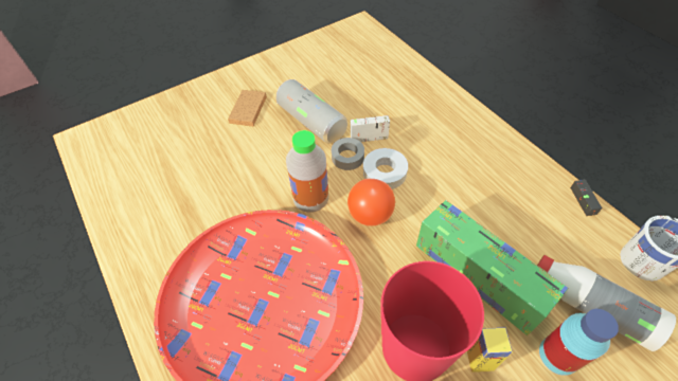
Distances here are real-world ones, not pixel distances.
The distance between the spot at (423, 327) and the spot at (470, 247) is 11.6 cm.
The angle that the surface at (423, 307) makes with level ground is 86 deg.
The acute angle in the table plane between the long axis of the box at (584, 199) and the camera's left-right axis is 82 deg.
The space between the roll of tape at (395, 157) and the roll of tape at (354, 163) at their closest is 0.5 cm.
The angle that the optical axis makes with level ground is 54 deg.
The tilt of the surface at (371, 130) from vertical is 0 deg.
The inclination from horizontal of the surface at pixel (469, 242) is 0 deg.
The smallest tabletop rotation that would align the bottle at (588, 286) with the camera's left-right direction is 37 deg.
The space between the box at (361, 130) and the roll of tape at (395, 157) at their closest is 3.5 cm.
